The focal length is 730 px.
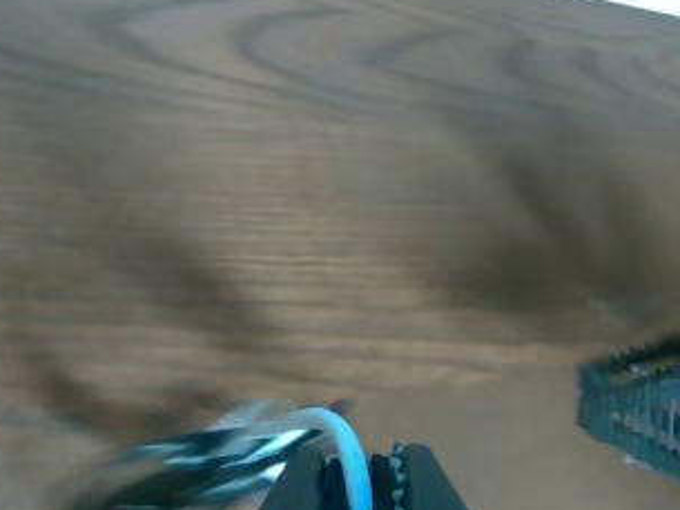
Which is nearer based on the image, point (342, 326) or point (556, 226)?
point (342, 326)

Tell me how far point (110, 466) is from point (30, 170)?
0.17 metres

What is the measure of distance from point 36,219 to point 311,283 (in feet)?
0.53

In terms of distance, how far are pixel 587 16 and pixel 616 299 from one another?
0.946 feet

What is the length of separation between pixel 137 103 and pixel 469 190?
24.5 centimetres

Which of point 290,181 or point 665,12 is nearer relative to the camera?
point 290,181

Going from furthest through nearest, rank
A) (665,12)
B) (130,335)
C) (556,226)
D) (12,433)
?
(665,12), (556,226), (130,335), (12,433)

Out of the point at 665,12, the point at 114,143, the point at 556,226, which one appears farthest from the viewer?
the point at 665,12

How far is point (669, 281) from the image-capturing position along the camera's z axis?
0.60m

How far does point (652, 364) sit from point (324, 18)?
0.33 metres

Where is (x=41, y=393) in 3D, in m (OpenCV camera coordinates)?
(-0.150, 0.069, 0.371)

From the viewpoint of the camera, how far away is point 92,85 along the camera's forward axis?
0.44 m

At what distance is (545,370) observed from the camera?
514mm

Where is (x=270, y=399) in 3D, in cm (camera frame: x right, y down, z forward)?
(-3.9, 8.3, 42.1)

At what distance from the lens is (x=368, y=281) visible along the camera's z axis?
476 mm

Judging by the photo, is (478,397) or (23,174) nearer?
(23,174)

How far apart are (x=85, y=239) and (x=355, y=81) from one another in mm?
229

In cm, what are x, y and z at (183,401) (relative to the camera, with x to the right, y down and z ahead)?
(-8.5, 8.0, 40.0)

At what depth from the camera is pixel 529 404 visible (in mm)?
499

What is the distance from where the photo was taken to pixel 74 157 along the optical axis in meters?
0.42

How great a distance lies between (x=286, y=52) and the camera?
0.51 metres

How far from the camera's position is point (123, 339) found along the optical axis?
1.303ft

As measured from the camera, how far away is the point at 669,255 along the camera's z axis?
0.62m
